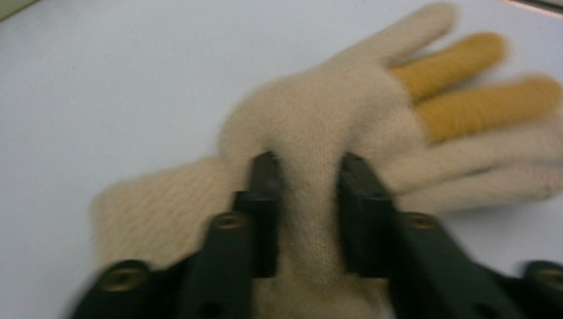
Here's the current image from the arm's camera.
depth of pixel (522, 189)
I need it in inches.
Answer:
It's about 3.4in away.
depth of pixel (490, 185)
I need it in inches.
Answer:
It's about 3.4in away.
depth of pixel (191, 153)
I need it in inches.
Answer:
It's about 5.2in away.
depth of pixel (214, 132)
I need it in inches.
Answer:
It's about 5.4in away.
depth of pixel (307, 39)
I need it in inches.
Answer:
It's about 6.5in away.
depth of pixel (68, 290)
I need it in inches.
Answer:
It's about 4.2in away.
